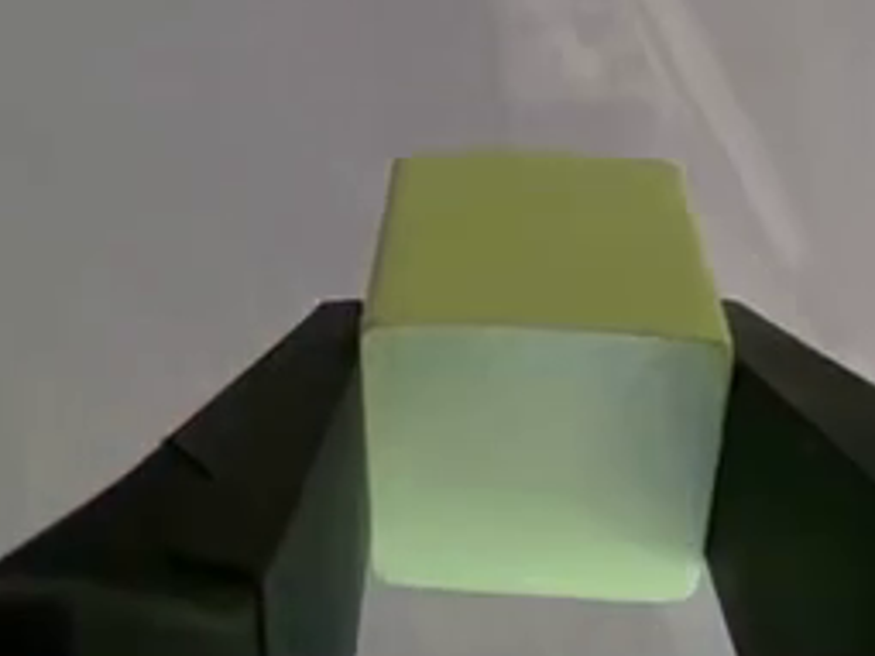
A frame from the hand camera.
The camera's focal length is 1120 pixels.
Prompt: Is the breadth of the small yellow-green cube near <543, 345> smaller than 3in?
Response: yes

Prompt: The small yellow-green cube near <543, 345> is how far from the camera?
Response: approximately 0.087m

